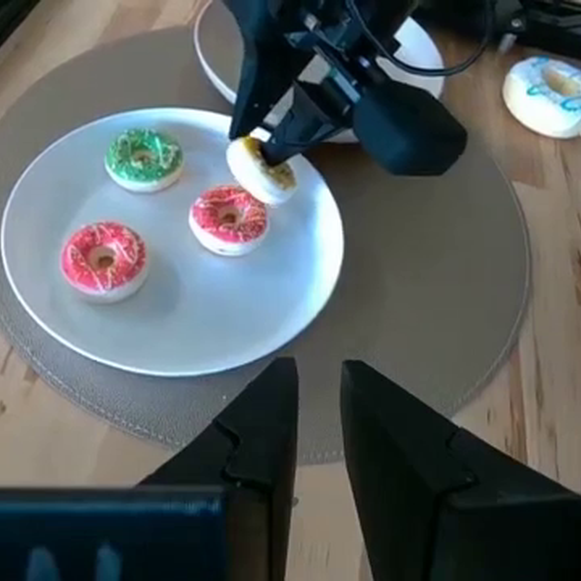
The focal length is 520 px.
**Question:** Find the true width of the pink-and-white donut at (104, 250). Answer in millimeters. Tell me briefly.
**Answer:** To grasp the pink-and-white donut at (104, 250), the gripper must open about 47 millimetres.

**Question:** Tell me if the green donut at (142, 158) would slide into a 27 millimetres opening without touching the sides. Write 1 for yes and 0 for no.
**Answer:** 0

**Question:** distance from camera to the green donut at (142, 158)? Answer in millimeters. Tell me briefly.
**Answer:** The estimated depth of the green donut at (142, 158) from the camera is 343 millimetres.

